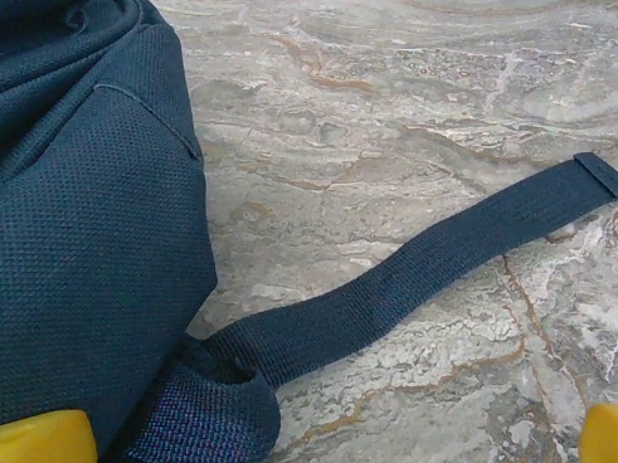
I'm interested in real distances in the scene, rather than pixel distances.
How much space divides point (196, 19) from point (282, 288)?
0.19 meters

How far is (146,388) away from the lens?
0.377 feet

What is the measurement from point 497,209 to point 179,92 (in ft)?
0.40

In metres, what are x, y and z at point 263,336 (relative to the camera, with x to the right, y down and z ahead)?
(-0.014, 0.032, 0.151)

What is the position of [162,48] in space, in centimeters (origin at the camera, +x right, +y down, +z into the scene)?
(-4.1, -5.1, 14.1)

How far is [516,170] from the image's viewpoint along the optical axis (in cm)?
20.5

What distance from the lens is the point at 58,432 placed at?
0.279 feet

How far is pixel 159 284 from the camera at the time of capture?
0.11 metres

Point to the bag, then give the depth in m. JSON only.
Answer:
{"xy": [56, 234], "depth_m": 0.094}

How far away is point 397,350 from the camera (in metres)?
0.16

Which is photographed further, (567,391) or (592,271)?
(592,271)

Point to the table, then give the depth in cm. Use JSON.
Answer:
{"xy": [432, 58], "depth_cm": 25.7}

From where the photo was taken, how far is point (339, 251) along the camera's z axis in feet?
0.59

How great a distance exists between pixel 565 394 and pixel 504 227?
63 mm

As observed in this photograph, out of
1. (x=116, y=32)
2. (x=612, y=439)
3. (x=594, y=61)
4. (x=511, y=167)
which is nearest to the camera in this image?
(x=612, y=439)

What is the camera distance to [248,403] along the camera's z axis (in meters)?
0.12

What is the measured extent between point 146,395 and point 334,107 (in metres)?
0.16

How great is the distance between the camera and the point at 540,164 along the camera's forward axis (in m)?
0.21

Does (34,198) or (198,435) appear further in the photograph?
(198,435)
